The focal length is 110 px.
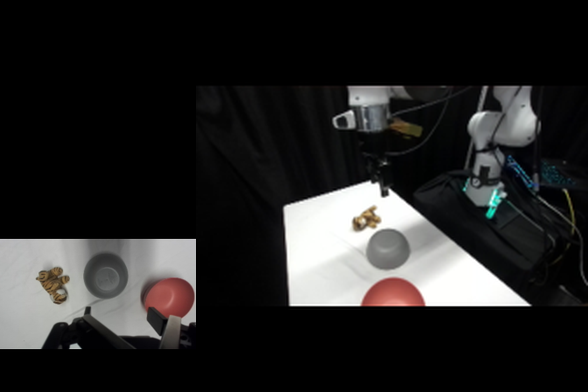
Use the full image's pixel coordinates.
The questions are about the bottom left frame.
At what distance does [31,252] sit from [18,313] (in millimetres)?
271

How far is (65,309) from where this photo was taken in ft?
1.516

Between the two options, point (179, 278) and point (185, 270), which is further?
point (185, 270)

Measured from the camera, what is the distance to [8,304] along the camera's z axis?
1.484 ft

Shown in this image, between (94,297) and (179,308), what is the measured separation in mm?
353

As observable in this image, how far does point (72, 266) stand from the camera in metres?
0.411

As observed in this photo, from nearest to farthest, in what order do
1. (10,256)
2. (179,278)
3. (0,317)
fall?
(179,278)
(10,256)
(0,317)

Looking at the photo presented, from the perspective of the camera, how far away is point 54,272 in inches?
15.64

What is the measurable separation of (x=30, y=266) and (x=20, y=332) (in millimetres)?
312

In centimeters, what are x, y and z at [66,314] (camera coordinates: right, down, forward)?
(-13.9, 8.6, 46.9)

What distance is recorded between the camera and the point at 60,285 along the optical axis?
15.20 inches

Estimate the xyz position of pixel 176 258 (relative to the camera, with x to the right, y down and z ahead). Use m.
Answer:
(0.300, -0.142, 0.407)

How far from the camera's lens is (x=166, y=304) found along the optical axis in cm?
45.4

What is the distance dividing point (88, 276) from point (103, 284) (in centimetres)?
6.0

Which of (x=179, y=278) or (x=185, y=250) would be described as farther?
(x=185, y=250)

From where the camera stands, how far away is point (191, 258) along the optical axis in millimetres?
408

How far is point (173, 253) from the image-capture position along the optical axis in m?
0.402
